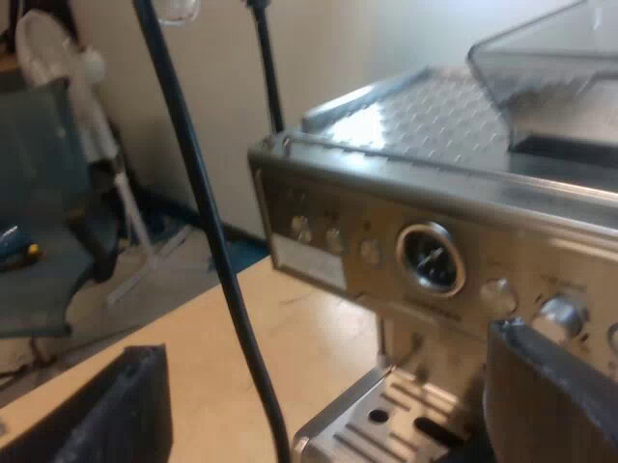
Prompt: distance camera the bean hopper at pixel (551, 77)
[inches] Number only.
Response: 10.9

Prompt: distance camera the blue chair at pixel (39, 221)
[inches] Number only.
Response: 62.0

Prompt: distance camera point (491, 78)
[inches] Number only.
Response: 11.7

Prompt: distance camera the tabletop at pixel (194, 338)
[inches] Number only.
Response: 30.2

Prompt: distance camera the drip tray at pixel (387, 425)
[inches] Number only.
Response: 20.3

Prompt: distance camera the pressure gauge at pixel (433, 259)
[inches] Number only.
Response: 12.4

